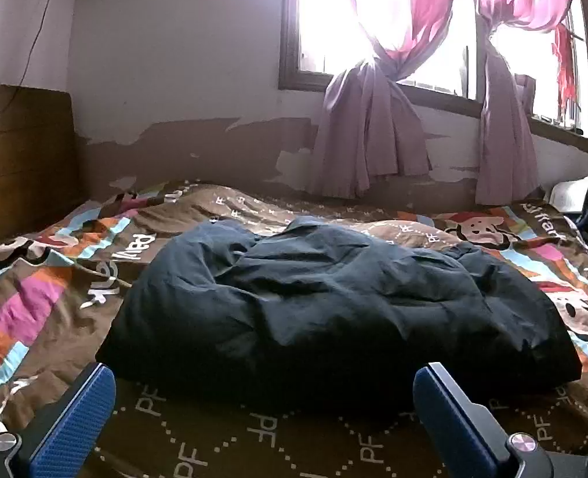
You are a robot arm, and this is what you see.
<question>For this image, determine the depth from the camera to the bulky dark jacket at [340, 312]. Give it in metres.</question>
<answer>0.311 metres.</answer>
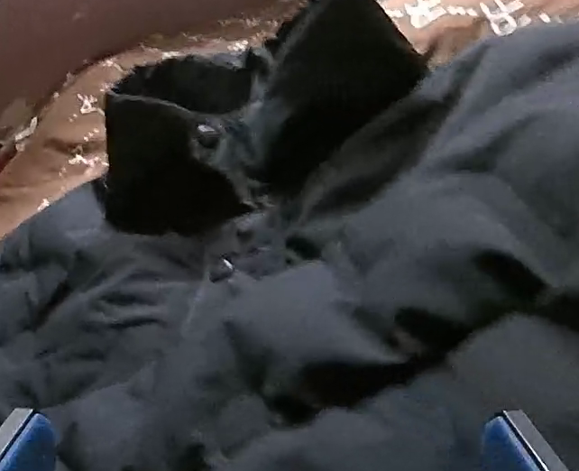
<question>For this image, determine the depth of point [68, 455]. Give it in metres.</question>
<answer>0.238 metres.</answer>
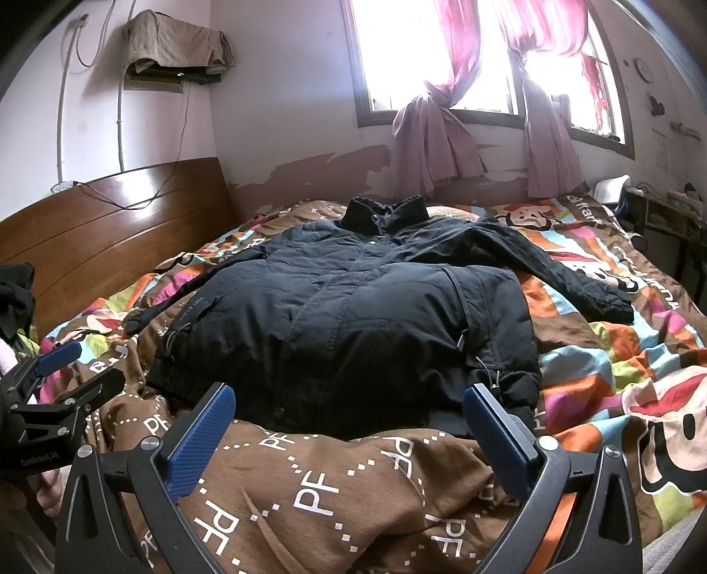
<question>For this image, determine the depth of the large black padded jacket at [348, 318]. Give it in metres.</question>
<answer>0.289 metres.</answer>
